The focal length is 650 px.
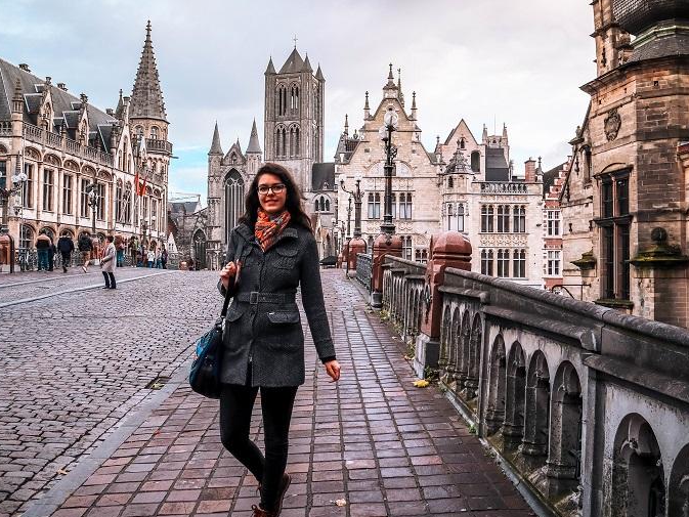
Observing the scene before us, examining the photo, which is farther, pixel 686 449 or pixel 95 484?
pixel 95 484

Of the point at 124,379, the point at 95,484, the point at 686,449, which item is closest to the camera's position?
the point at 686,449

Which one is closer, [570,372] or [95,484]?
[570,372]

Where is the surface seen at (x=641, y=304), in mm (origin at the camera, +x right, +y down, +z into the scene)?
(8241, 1273, 18769)

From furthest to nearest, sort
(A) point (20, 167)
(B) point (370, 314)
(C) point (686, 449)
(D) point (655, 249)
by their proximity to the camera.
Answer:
(A) point (20, 167) → (D) point (655, 249) → (B) point (370, 314) → (C) point (686, 449)

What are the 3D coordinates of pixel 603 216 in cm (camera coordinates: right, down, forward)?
(809, -133, 2094)

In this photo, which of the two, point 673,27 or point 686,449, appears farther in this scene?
point 673,27

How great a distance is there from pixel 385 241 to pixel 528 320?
486 inches

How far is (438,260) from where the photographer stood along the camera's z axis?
6.89 meters

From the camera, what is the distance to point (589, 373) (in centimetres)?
305

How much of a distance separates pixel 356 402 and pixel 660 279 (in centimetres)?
1460

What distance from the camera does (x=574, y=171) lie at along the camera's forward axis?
77.8ft

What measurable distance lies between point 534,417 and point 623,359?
1282mm

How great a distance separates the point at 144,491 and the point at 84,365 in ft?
14.8

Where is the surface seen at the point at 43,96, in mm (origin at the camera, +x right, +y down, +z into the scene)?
(-21865, -11751, 45077)

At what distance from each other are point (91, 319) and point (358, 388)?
25.0 ft

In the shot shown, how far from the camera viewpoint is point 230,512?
3913 mm

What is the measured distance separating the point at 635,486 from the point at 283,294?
1847mm

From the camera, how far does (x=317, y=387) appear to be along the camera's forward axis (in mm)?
7188

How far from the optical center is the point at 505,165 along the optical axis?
63194 mm

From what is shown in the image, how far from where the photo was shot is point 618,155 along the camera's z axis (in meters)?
19.7

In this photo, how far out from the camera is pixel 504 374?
472cm

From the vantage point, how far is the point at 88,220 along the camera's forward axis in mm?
51100
